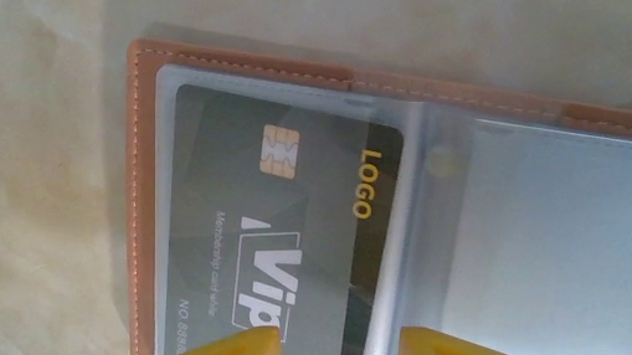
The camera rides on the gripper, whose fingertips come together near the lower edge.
- distance gripper fingertips→the dark grey credit card at (281, 204) (centimetres)?
= 3.5
- How far is the card holder at (563, 236) from where the fingertips are (centimetres)?
= 4.8
